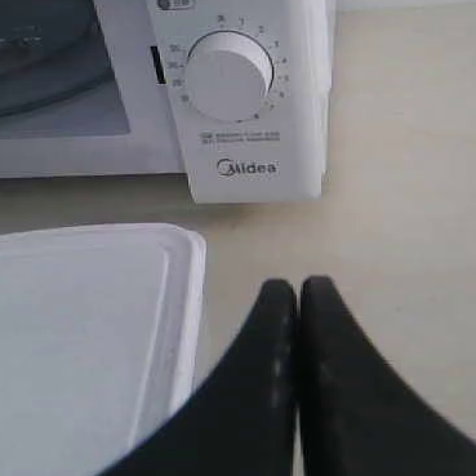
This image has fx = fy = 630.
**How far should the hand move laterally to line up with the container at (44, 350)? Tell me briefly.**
Something like 10.4 centimeters left.

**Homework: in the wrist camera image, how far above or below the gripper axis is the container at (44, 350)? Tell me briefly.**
Estimate: 9.8 centimeters down.

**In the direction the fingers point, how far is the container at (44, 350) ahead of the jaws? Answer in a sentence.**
The container at (44, 350) is 12.1 centimeters ahead.

